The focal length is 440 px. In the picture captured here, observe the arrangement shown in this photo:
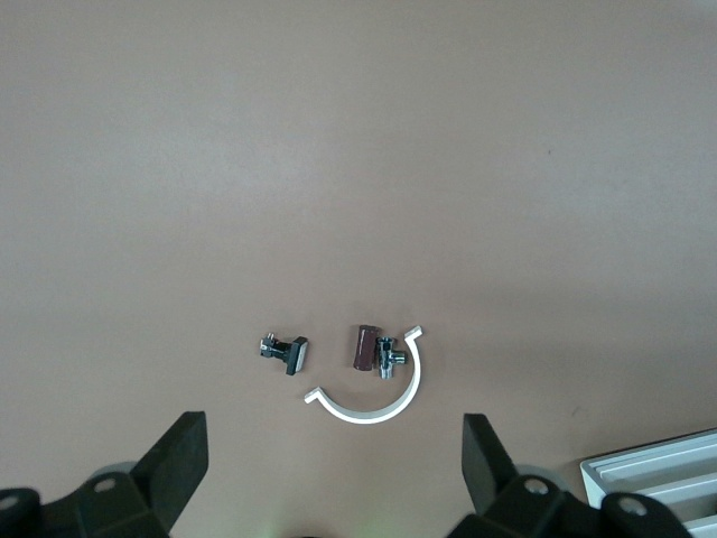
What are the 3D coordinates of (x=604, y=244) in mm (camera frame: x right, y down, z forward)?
(346, -41, 617)

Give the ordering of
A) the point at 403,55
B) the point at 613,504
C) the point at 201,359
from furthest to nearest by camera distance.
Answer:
1. the point at 201,359
2. the point at 403,55
3. the point at 613,504

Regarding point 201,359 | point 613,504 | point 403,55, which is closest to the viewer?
point 613,504

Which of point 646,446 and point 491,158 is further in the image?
point 646,446

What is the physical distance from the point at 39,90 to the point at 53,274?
25.9 cm

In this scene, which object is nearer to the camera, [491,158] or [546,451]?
[491,158]

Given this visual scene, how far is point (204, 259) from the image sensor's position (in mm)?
628

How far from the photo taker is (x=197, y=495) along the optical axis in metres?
0.675

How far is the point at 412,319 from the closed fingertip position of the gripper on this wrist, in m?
0.478

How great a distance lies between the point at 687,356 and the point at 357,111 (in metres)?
0.598

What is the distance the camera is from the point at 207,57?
59.2 centimetres

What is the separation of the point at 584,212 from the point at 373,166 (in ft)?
1.001

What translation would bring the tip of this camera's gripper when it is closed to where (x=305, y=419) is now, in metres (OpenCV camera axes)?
(-0.076, 0.159, 0.492)

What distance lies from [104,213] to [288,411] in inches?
15.56

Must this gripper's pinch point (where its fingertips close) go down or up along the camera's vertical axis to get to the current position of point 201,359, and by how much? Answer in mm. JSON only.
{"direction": "down", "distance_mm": 65}

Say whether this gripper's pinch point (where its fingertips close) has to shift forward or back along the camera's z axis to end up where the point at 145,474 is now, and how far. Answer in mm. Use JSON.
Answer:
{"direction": "back", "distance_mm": 48}

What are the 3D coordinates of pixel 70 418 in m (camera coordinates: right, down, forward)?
(-0.449, 0.223, 0.662)

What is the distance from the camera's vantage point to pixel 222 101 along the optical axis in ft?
1.965

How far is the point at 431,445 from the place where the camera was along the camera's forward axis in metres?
0.659

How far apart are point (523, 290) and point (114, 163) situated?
2.011ft

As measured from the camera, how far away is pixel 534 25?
1.903 ft

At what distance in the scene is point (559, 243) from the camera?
618 millimetres

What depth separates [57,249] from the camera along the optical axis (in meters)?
0.629

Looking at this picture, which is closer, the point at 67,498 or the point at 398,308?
the point at 67,498

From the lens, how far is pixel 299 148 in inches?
23.85

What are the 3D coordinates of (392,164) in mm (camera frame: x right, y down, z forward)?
(43, -153, 607)

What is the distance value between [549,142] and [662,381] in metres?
0.392
